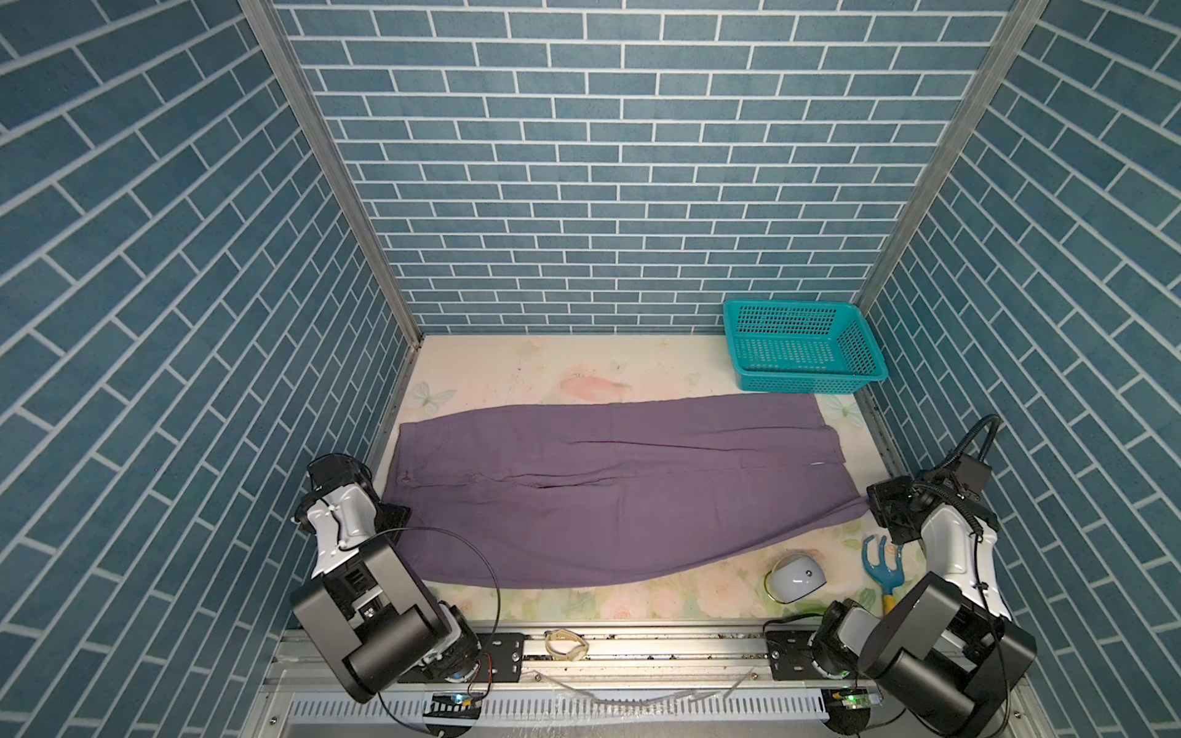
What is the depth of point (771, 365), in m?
1.174
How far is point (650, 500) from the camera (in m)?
0.927
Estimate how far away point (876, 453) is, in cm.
101.8
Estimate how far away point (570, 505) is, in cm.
92.2
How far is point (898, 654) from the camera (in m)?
0.434
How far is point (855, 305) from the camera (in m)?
1.177
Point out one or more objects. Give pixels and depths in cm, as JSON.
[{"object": "teal plastic mesh basket", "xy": [772, 346], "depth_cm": 121.7}]
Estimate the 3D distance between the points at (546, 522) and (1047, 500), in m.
0.836
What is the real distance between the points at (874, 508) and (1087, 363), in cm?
35.8
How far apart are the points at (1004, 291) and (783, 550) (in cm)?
59.5
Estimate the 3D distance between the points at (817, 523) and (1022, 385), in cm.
39.8
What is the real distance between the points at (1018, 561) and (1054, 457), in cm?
19.4
